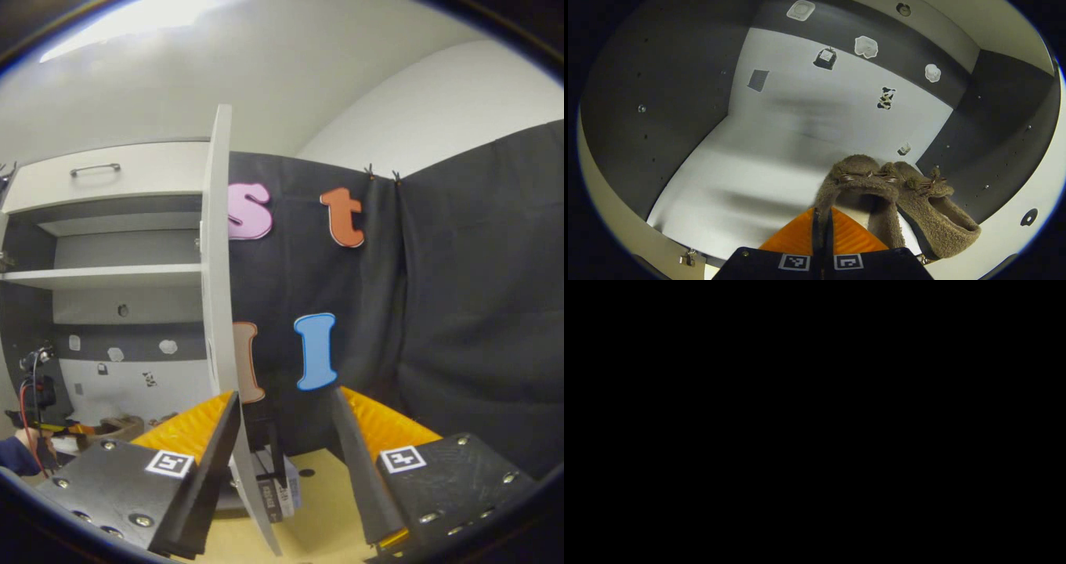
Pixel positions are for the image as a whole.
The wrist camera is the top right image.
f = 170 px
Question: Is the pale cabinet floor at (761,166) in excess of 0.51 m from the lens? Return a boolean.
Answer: false

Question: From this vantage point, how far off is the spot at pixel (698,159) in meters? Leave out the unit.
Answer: 0.178

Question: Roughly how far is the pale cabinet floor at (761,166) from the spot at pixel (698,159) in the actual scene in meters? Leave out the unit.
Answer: 0.089

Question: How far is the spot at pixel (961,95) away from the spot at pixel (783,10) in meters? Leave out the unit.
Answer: 0.426

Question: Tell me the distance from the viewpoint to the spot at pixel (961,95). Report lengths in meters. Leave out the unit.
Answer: 0.281

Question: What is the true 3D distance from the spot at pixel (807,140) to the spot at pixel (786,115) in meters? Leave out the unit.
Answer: 0.068

